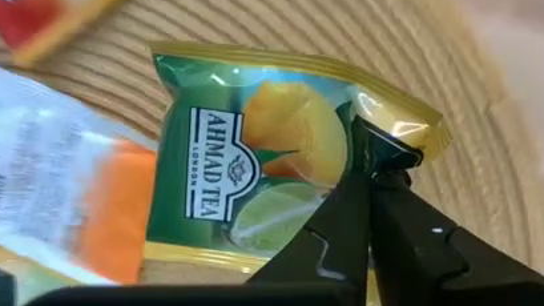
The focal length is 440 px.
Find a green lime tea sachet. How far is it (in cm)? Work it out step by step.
Location: (285, 119)
Opposite edges: (159, 153), (406, 168)
Apparent size = √((406 - 159)² + (168 - 153)²) = 247 px
Real size ≈ 6.6 cm
Depth = focal length · real size / apparent size = 440 · 6.6 / 247 = 11.8 cm
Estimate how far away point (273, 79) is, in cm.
11.5
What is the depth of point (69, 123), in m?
0.135
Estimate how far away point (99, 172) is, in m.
0.138
